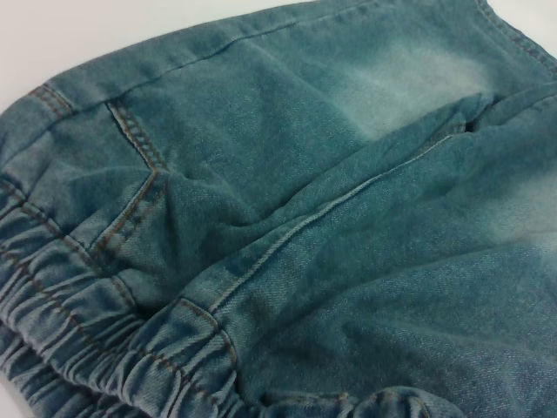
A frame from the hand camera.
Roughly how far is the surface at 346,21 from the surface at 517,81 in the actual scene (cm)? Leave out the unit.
15.4
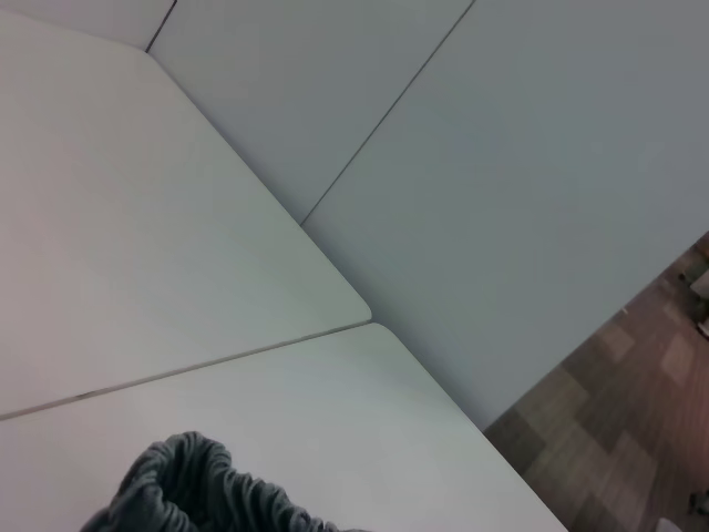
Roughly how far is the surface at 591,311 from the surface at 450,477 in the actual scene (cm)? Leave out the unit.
25.5
